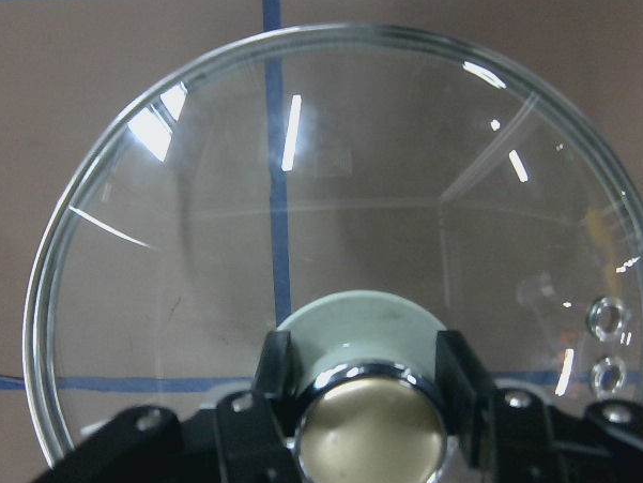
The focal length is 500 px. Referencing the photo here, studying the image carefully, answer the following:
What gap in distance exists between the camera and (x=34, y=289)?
17.8 cm

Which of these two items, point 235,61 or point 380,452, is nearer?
point 380,452

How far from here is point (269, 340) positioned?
14.5 cm

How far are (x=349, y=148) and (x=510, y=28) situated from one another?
114 mm

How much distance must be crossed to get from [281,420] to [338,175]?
0.585ft

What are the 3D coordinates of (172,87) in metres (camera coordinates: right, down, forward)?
(-0.053, -0.055, 0.180)

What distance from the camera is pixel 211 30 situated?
0.28 meters

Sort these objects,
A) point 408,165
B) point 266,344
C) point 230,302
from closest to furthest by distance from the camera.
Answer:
point 266,344 < point 408,165 < point 230,302

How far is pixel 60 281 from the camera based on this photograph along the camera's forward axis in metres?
0.18

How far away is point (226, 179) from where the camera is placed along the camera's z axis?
0.942 ft

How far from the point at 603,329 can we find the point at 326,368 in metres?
0.16

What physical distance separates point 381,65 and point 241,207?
0.11m

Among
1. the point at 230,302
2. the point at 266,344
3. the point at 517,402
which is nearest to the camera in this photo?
the point at 517,402

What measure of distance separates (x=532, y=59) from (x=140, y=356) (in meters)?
0.30

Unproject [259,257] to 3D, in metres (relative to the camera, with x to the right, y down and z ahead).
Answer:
(-0.038, 0.010, 0.306)

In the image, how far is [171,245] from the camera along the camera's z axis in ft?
0.99

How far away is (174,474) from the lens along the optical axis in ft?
0.33

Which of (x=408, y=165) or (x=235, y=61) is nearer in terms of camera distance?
(x=235, y=61)

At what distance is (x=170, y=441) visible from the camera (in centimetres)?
10.3

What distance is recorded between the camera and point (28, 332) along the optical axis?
0.592ft

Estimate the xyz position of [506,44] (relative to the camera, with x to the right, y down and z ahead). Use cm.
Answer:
(10.6, -11.2, 28.2)

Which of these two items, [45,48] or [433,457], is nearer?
[433,457]

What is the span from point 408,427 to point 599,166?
0.392ft
